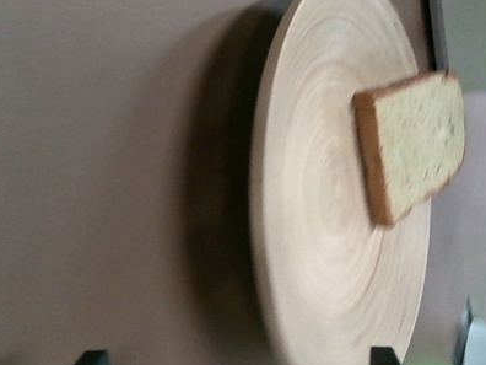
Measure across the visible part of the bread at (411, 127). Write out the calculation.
Real size: about 10.5 cm
Opposite edges: (404, 80), (423, 200)
Apparent size = sqrt((423 - 404)^2 + (200 - 80)^2) = 121 px
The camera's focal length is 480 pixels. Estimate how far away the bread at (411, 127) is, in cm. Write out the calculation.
Depth = focal length * real size / apparent size = 480 * 10.5 / 121 = 41.7 cm
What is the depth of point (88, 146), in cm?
18.9
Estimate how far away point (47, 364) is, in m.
0.172
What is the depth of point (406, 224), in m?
0.431
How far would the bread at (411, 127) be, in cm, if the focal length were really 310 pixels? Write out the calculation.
Depth = focal length * real size / apparent size = 310 * 10.5 / 121 = 26.9 cm
